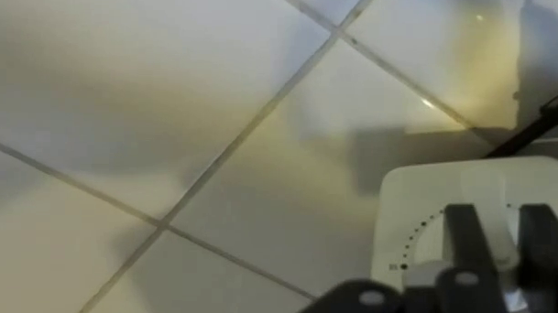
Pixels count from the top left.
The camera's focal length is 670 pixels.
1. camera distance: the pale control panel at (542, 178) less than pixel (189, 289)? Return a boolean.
True
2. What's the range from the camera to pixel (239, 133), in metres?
0.245 m.
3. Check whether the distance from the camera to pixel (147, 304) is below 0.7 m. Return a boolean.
True
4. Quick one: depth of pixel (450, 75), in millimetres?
220 mm.
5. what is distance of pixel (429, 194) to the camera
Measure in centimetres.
20.5 cm.
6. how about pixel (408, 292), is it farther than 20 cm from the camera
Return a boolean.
False
